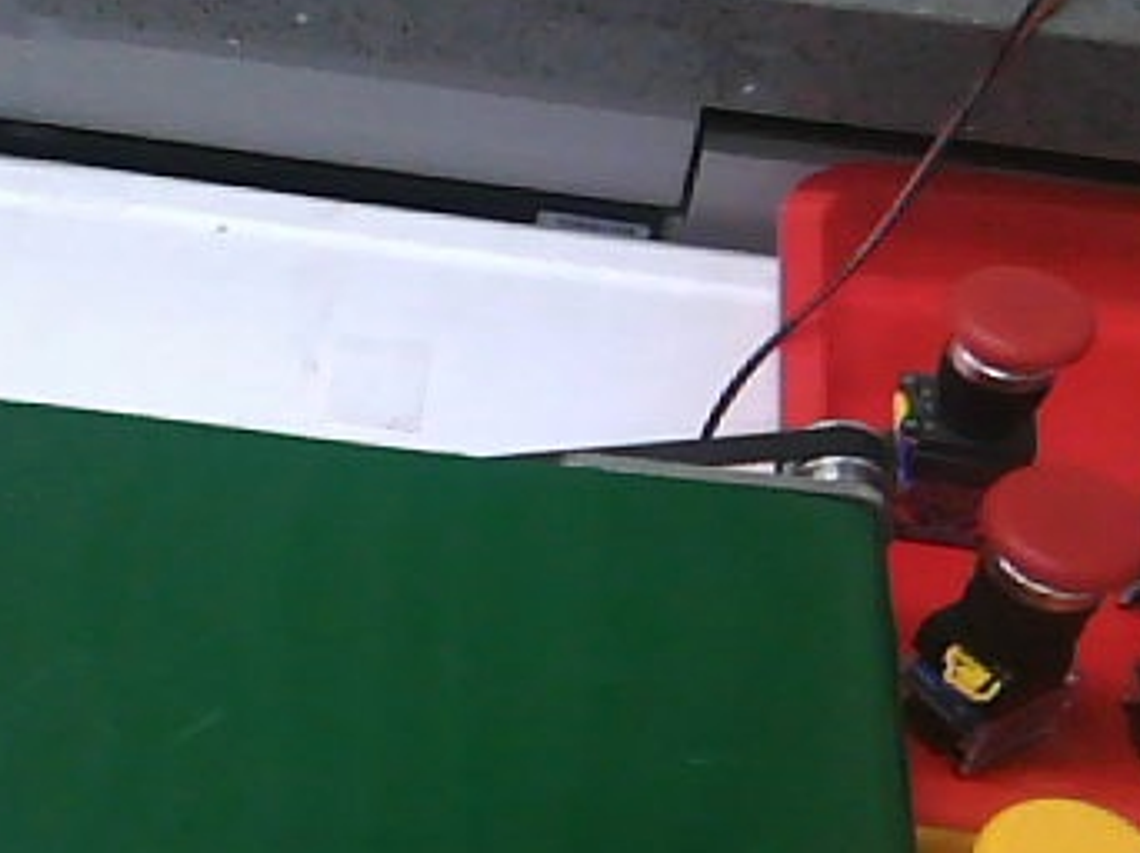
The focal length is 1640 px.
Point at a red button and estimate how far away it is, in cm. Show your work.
Position in the image: (1021, 321)
Opposite edges: (955, 321), (1095, 321)
Apparent size = 1095 - 955 = 140 px
Physical size ≈ 3.5 cm
Depth = focal length × physical size / apparent size = 1640 × 3.5 / 140 = 41.0 cm
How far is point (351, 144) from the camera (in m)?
0.561
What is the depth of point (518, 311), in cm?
53.6
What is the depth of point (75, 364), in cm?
51.1
